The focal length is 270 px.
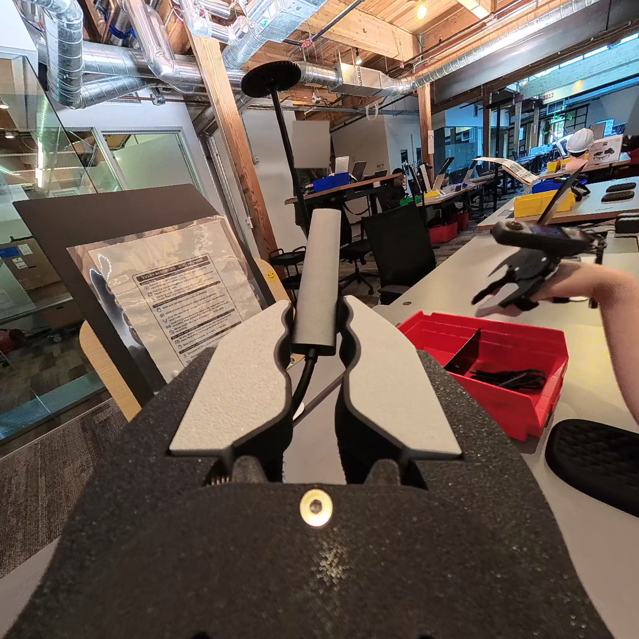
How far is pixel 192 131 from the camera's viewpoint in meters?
3.65

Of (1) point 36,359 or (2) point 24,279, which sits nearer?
(1) point 36,359

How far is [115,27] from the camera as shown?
98.39 inches

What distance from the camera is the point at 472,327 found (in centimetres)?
61.1

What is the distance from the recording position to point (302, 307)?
13.3 cm

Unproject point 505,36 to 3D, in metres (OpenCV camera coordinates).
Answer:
(2.860, -4.342, 4.117)

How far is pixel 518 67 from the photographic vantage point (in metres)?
4.51

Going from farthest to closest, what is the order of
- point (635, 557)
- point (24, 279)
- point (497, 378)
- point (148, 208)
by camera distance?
point (24, 279), point (497, 378), point (148, 208), point (635, 557)

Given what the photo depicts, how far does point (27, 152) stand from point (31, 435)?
3666 mm

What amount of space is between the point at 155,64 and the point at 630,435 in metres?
3.69

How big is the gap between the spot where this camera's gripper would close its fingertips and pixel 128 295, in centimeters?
38.7

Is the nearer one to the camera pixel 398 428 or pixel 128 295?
pixel 398 428

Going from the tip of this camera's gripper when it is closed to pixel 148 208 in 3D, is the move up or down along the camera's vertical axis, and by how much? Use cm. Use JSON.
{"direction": "up", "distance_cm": 19.6}

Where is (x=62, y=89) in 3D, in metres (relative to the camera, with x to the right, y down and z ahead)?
(-2.174, -1.944, 2.267)

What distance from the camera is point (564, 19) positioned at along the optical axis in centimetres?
403.3

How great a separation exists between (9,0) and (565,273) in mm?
3219

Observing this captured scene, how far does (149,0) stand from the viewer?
2.52 m

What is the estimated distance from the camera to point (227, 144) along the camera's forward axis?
277.8cm

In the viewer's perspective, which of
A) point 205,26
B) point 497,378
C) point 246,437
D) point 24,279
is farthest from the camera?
point 24,279

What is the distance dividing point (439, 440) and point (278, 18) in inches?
137.30

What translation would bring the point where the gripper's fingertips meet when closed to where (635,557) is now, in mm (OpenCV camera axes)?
(337, 262, 141)

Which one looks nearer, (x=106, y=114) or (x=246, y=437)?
(x=246, y=437)

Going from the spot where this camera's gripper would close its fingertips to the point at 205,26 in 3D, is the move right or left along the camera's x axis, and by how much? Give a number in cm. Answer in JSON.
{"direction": "left", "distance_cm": 92.6}

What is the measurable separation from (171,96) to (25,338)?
487.9cm

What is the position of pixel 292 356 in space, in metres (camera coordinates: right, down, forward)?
(-0.054, 0.074, 0.537)

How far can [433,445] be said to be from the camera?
0.06m

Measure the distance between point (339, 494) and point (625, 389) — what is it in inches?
20.19
